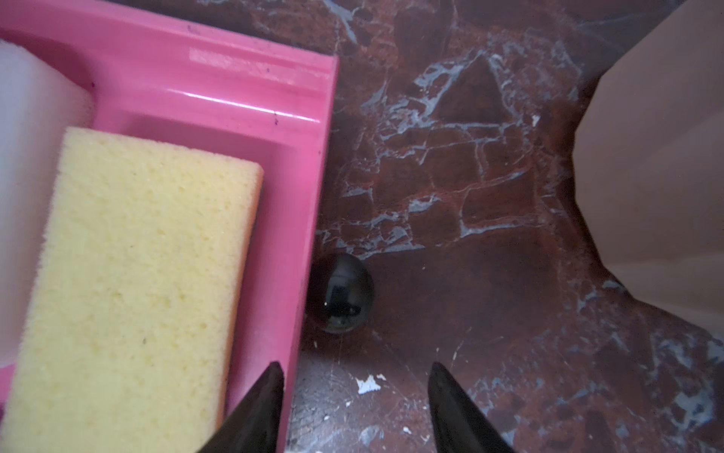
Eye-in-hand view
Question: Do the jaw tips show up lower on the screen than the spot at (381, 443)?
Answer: No.

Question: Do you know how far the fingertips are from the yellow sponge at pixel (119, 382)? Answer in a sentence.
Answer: From the end effector fingertips to the yellow sponge at pixel (119, 382) it is 3.4 in.

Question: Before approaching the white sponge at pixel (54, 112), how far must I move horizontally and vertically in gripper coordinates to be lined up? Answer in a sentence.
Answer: To line the gripper up with the white sponge at pixel (54, 112) in its own frame, it should move 4.6 in left and 3.2 in up.

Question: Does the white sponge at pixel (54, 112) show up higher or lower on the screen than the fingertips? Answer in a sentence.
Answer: In the image, the white sponge at pixel (54, 112) appears higher than the fingertips.

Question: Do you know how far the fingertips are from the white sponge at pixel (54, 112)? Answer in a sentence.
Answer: From the end effector fingertips to the white sponge at pixel (54, 112) it is 5.9 in.

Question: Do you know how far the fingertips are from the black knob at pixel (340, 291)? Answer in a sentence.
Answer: From the end effector fingertips to the black knob at pixel (340, 291) it is 1.2 in.

